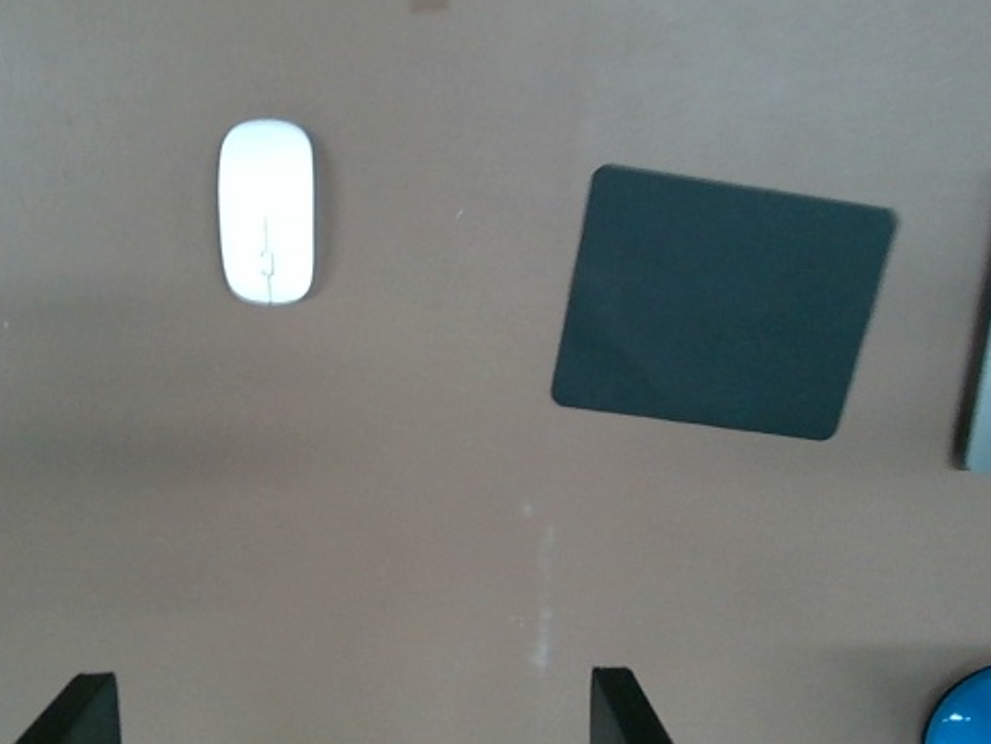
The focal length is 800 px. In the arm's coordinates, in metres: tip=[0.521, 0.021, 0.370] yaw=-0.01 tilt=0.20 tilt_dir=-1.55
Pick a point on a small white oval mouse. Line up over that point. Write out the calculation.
Small white oval mouse: pixel (268, 177)
Going straight down, the gripper lands at: (388, 312)
Error right in the image ≈ -0.072 m
Error up in the image ≈ 0.089 m
Image right, in the arm's axes = (cos(yaw), sin(yaw)) = (cos(-0.01), sin(-0.01)) = (1.000, -0.010)
Image up, in the arm's axes = (-sin(yaw), cos(yaw)) = (0.010, 1.000)
Move = error right · image right + error up · image up = -0.072 · (1.000, -0.010) + 0.089 · (0.010, 1.000) = (-0.071, 0.090) m
Goal = tip + move = (0.521, 0.021) + (-0.071, 0.090) = (0.450, 0.111) m
Distance to move = √((-0.071)² + 0.090²) = 0.115 m
Lined up to begin with (within 0.02 m)? 0.115 ≥ 0.02, so no
